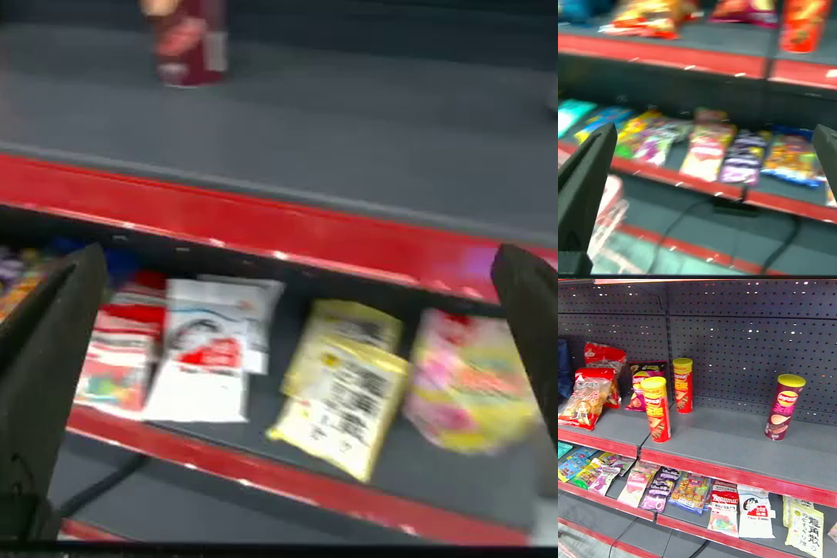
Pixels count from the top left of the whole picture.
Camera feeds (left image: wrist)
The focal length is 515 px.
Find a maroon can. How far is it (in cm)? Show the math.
Location: (189, 37)
Edge pixels: (154, 43), (227, 43)
Size in pixels = 227 - 154 = 73 px
True size: about 7.0 cm
Depth = focal length * true size / size in pixels = 515 * 7.0 / 73 = 49.4 cm
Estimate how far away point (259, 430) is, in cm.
69.3
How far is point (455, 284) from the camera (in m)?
0.34
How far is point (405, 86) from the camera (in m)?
0.50
